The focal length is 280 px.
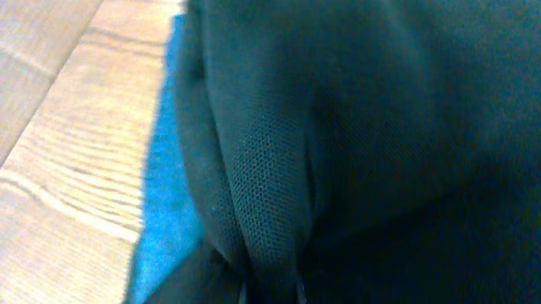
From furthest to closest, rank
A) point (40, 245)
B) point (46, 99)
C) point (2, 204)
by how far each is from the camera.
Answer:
point (46, 99), point (2, 204), point (40, 245)

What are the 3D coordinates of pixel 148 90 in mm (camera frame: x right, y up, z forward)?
(-143, 71, 313)

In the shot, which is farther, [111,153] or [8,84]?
[8,84]

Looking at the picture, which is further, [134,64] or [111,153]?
[134,64]

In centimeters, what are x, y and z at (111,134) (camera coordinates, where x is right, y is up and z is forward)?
(-18.0, 2.0, 30.4)

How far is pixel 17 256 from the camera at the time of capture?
0.280m

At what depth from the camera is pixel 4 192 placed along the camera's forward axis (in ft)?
1.019

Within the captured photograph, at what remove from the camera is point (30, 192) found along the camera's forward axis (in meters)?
0.303

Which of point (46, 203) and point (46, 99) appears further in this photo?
point (46, 99)

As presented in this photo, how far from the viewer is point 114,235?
264 millimetres

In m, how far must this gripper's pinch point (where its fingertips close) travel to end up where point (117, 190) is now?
0.243

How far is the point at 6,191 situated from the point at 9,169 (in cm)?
2.7

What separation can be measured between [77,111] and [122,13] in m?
0.146

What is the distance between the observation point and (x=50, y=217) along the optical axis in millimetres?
286

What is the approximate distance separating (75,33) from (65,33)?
0.012m

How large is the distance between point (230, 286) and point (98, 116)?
329mm

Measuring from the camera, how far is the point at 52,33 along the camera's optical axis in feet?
1.134

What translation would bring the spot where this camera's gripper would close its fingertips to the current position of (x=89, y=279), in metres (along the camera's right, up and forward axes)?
(-0.172, -0.086, 0.160)

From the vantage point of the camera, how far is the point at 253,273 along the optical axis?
7.2 cm

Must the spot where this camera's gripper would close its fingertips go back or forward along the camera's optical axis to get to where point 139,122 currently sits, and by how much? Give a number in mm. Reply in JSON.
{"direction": "forward", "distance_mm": 205}

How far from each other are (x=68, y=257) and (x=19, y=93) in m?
0.214

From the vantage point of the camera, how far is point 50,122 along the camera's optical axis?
32.9cm

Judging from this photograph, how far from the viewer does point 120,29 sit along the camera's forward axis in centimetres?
35.6

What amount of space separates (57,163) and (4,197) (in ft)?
0.232

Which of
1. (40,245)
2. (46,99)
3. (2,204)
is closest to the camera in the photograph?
(40,245)

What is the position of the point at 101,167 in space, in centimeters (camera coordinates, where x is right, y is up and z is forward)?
(-18.3, -1.6, 29.2)

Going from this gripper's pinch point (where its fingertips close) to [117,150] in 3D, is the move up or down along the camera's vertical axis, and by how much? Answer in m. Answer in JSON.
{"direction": "up", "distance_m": 0.036}
